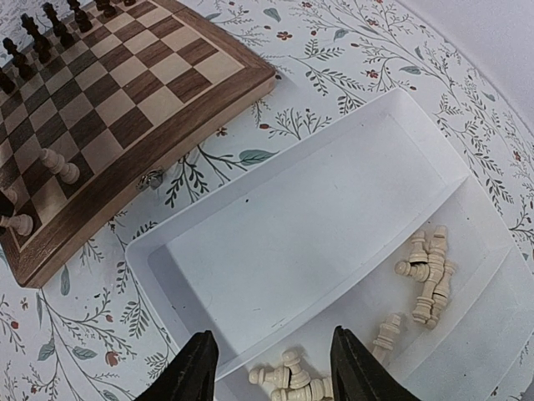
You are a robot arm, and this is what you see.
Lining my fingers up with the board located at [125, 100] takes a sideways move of 124 mm to the left.
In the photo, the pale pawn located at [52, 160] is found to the left of the gripper.
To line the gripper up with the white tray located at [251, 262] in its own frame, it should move 13 mm to the left and 42 mm down.
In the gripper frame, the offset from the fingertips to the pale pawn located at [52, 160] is 152 mm to the left, 43 mm up and 94 mm forward.
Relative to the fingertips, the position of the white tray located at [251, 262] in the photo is higher.
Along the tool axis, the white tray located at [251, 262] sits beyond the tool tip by 102 mm.
